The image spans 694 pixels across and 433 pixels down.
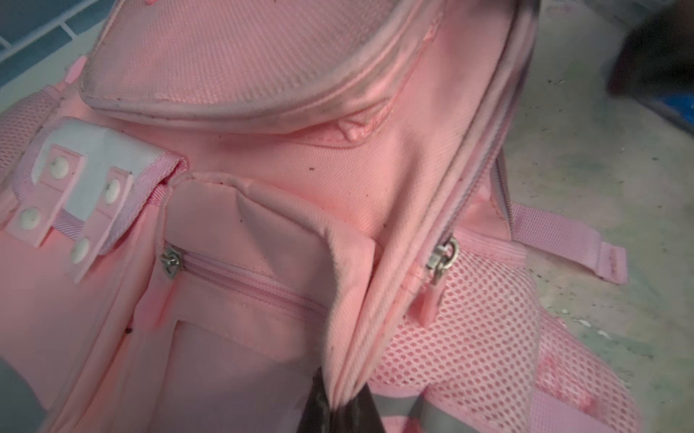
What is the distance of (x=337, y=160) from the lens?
3.40 inches

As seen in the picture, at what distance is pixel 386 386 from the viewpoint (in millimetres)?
96

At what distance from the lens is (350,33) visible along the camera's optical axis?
77 mm

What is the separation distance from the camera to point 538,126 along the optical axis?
0.219m

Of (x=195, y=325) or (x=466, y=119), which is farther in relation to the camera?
(x=195, y=325)

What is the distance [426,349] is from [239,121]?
0.108 meters

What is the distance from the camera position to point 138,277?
0.126 meters

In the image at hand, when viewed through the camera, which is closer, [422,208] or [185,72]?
[422,208]

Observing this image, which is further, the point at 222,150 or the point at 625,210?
the point at 625,210

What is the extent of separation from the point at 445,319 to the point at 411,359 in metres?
0.020

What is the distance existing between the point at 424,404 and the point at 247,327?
0.076m

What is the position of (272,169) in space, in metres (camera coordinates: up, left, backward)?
(0.025, 0.026, -0.098)

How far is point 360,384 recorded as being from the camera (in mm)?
72

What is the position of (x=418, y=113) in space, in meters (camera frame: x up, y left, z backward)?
(0.038, -0.027, -0.080)

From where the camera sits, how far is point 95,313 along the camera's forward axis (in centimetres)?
12.5

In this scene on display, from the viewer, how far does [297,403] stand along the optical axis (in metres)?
0.087

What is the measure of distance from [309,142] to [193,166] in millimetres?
71
